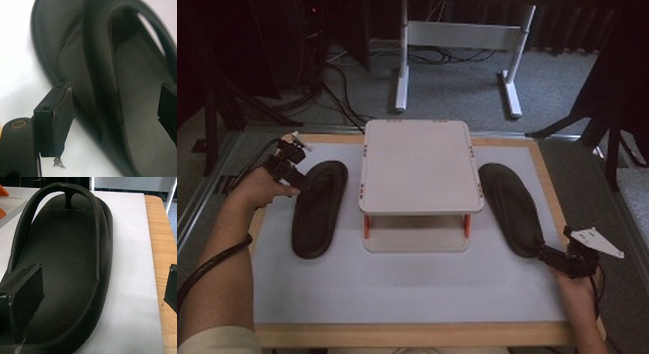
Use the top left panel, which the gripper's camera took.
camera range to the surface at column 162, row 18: 17.9 centimetres
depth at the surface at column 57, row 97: 8.6 centimetres
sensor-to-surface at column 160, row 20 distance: 17.8 centimetres
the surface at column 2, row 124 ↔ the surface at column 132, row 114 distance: 14.4 centimetres
